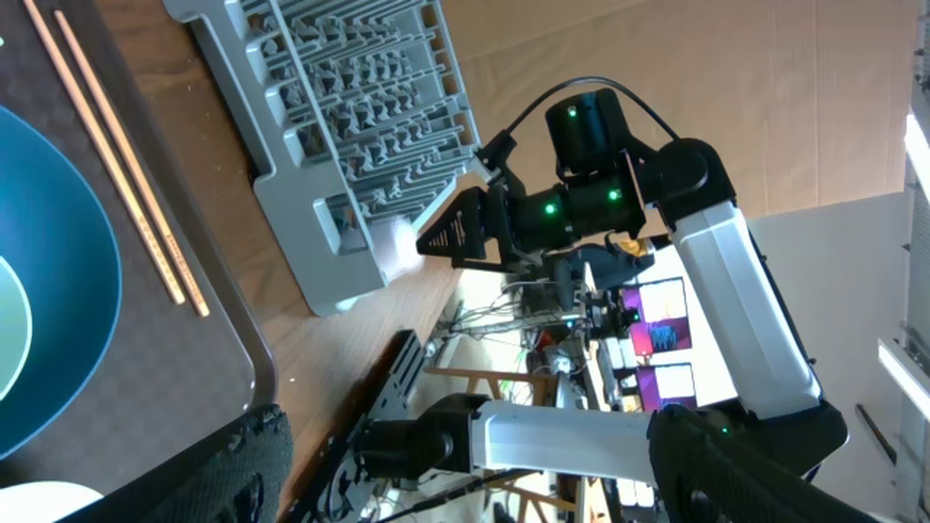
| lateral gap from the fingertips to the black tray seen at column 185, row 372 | 0.23 metres to the left |
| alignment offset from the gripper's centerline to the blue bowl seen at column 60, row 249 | 0.25 metres to the left, 0.05 metres down |
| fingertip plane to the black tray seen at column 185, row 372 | 0.22 metres |
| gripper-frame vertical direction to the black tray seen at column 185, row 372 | down |
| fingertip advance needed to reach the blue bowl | 0.19 metres |
